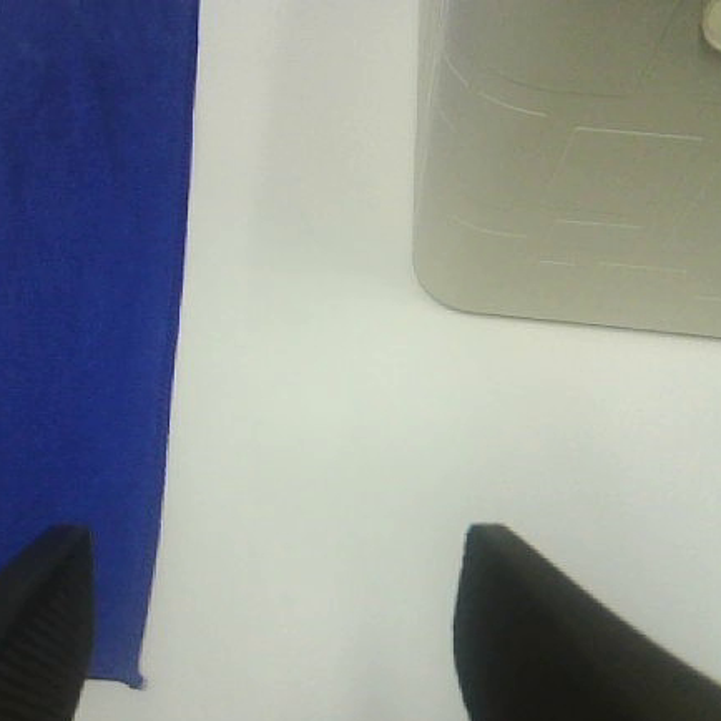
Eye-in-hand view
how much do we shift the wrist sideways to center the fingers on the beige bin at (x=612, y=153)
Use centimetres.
right by 13 centimetres
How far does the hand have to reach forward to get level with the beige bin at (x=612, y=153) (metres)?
0.22 metres
